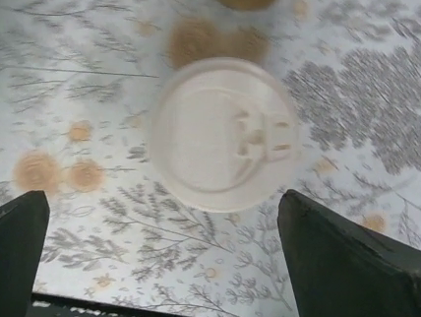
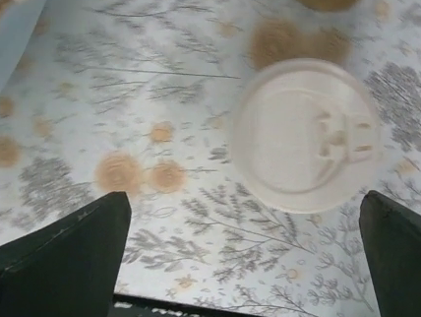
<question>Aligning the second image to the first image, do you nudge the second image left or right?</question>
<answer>left</answer>
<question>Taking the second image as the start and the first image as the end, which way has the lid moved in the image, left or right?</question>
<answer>left</answer>
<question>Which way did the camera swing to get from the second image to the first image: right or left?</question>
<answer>right</answer>
